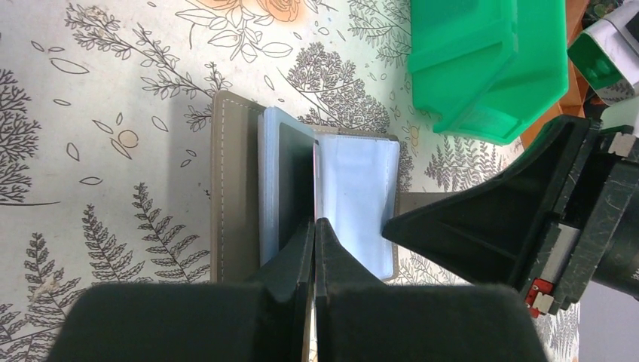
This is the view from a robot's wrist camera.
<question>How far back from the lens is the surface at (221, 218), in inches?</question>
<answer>Its depth is about 4.5 in.</answer>
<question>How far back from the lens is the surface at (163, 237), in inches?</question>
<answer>Its depth is about 5.5 in.</answer>
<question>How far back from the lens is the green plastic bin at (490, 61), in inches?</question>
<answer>Its depth is about 8.1 in.</answer>
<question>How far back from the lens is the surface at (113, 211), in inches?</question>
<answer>Its depth is about 5.0 in.</answer>
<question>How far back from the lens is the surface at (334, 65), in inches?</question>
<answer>Its depth is about 8.2 in.</answer>
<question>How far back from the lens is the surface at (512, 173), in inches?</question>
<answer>Its depth is about 6.7 in.</answer>
